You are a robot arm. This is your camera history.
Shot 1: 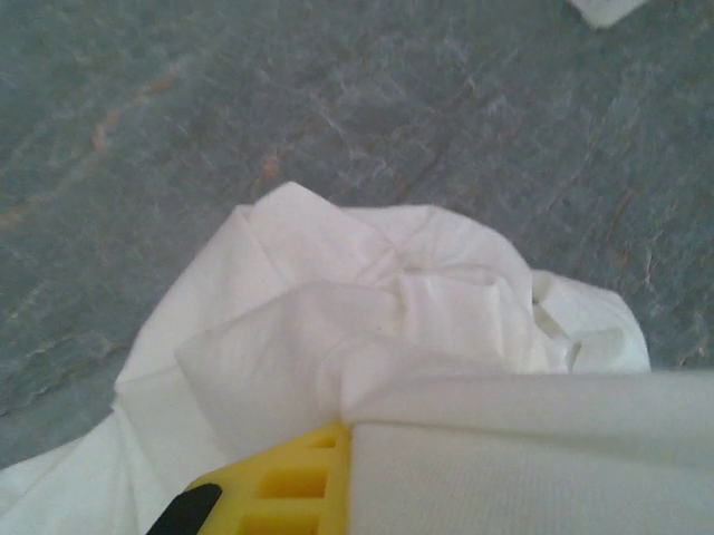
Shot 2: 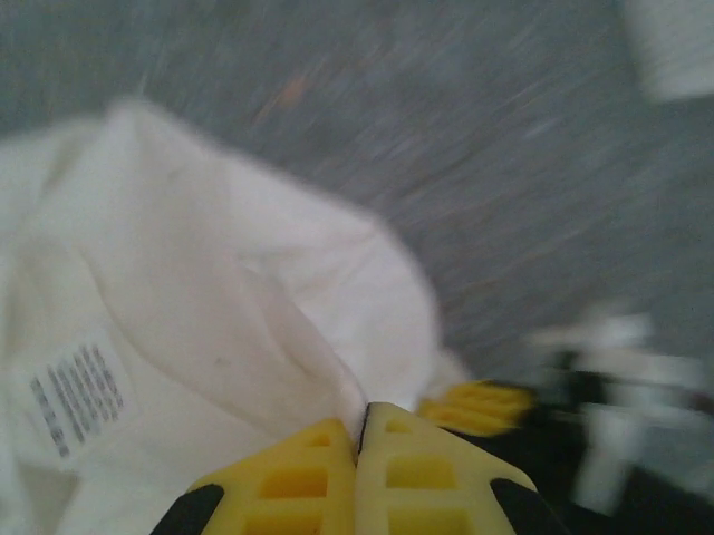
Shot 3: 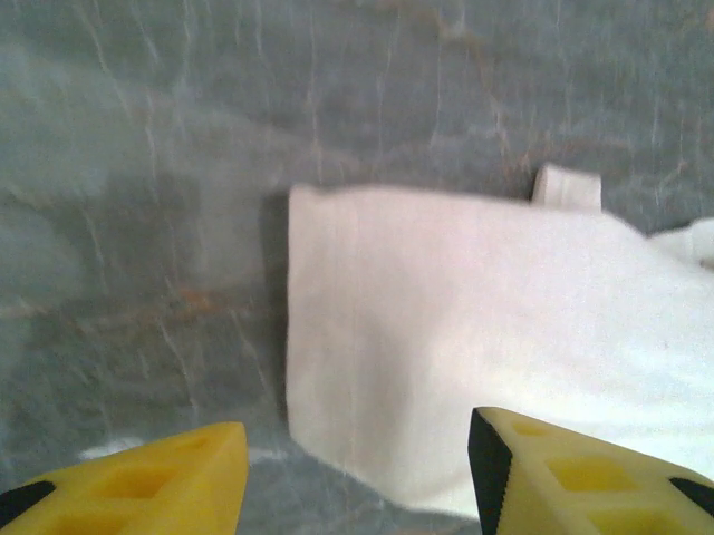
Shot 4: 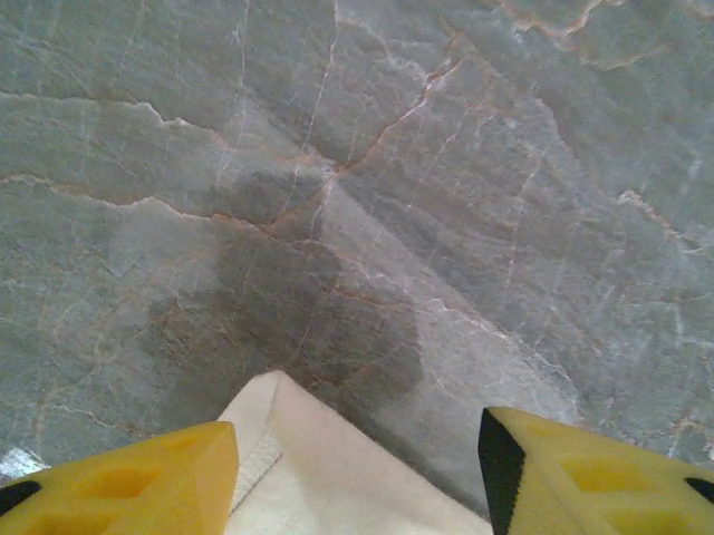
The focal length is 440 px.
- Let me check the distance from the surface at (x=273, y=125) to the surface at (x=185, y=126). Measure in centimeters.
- 2 centimetres
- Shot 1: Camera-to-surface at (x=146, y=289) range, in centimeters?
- 27 centimetres
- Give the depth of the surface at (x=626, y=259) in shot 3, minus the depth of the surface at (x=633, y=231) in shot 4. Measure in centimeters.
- 3 centimetres
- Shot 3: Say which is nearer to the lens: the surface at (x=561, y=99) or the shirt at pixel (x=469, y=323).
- the shirt at pixel (x=469, y=323)
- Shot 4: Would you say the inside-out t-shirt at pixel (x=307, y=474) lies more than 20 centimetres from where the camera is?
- no
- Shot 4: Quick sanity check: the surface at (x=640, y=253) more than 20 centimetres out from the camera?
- no
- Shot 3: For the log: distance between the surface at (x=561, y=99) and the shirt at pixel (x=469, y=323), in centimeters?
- 10 centimetres
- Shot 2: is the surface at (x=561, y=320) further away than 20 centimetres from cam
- yes
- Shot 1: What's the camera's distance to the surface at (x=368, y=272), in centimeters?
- 24 centimetres
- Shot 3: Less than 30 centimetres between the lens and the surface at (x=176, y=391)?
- yes
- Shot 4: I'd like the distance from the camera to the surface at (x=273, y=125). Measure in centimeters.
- 11 centimetres
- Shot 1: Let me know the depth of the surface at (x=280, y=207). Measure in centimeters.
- 25 centimetres
